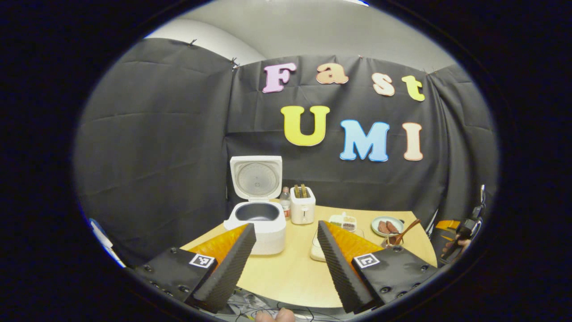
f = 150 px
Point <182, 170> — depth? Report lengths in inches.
32.1in from the camera.
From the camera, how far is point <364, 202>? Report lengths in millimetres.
Close to 967mm.
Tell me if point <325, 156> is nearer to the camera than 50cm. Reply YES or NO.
NO.
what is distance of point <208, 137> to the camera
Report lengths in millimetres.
Somewhere near 1046mm.
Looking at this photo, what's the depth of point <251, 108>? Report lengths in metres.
I'd say 1.177m.
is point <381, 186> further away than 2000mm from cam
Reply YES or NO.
NO.
